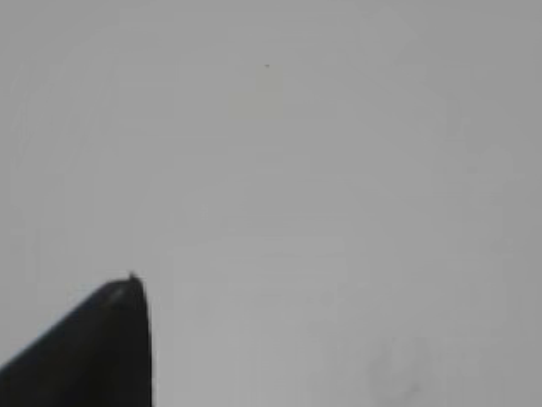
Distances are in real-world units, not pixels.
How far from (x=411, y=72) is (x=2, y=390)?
0.365m

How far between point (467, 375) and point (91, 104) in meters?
0.226

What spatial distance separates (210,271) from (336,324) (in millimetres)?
61

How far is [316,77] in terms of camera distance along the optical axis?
1.420 ft

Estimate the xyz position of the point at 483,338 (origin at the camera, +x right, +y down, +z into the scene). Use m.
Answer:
(0.089, 0.056, 0.352)

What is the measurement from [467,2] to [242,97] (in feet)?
0.463

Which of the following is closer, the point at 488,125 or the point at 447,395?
the point at 447,395

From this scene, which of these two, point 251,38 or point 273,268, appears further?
point 251,38

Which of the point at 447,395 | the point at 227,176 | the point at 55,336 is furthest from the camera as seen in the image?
the point at 227,176

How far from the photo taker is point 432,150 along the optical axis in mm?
405

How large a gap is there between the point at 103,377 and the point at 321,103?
33.0cm

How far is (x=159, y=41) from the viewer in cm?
45.3

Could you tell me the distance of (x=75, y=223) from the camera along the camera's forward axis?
15.52 inches

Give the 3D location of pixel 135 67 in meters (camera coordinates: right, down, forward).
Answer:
(-0.071, -0.072, 0.444)

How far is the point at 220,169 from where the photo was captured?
0.406 m

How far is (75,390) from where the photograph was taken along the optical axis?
97mm

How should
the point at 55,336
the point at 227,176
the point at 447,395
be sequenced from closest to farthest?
1. the point at 55,336
2. the point at 447,395
3. the point at 227,176

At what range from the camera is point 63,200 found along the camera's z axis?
0.401m

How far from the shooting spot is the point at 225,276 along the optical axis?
1.232 feet

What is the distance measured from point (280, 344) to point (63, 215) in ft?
0.392

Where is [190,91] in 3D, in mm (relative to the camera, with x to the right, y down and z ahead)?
(-42, -58, 432)

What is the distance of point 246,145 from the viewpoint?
412 mm

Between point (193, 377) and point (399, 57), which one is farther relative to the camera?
point (399, 57)
